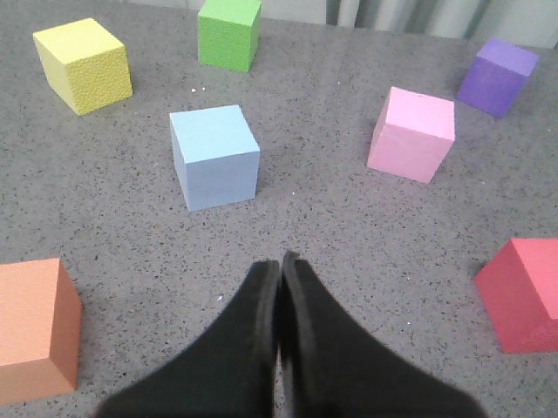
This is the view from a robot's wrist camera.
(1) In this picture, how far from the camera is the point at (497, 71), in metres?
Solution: It's 0.478 metres away.
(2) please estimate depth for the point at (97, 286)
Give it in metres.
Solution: The depth is 0.311 metres.
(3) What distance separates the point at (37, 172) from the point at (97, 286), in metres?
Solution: I'd say 0.129 metres.
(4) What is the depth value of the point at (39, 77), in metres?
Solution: Around 0.455 metres.
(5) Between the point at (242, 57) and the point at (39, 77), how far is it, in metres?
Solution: About 0.217 metres, straight-line.
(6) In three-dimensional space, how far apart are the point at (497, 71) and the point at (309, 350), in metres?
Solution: About 0.493 metres apart.
